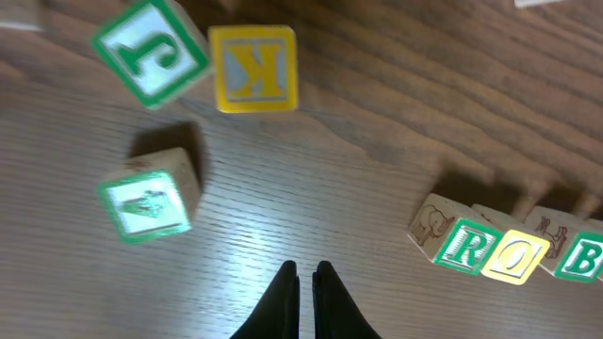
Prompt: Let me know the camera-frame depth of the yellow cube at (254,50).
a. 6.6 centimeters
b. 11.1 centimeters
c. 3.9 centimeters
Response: b. 11.1 centimeters

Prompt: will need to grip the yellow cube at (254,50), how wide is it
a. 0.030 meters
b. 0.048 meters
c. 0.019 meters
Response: a. 0.030 meters

